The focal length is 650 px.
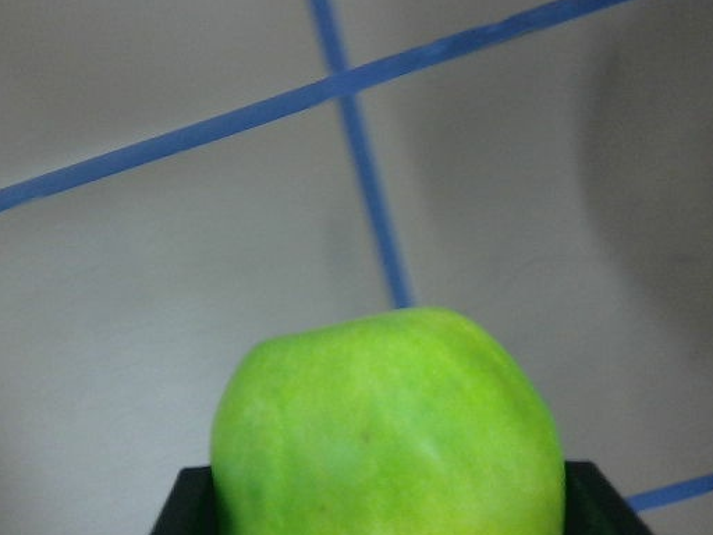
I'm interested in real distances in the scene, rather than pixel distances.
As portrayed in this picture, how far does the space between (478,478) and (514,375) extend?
1.59 inches

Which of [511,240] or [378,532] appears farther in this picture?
[511,240]

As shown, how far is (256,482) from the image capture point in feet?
0.49

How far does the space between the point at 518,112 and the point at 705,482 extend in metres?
0.21

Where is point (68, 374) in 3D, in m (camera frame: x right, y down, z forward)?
(-0.139, 0.052, 0.311)

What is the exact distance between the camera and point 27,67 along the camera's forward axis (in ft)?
0.94

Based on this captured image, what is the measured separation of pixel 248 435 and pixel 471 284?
180 millimetres

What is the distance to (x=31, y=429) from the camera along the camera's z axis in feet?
1.03

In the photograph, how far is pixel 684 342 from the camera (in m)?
0.32

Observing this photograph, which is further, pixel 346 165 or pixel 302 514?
pixel 346 165

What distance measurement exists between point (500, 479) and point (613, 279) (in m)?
0.19

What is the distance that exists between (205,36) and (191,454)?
0.20 meters

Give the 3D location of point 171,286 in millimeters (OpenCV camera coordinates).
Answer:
(-88, 9, 307)

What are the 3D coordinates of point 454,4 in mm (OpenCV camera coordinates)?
(45, -120, 294)

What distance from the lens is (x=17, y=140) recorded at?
0.951ft

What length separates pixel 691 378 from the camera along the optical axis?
0.32 metres

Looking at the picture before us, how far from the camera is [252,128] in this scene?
0.975 feet

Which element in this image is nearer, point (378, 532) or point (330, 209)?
point (378, 532)

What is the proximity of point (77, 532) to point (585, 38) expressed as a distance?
1.122ft

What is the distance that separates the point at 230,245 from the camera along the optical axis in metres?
0.31

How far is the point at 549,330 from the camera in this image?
1.030ft
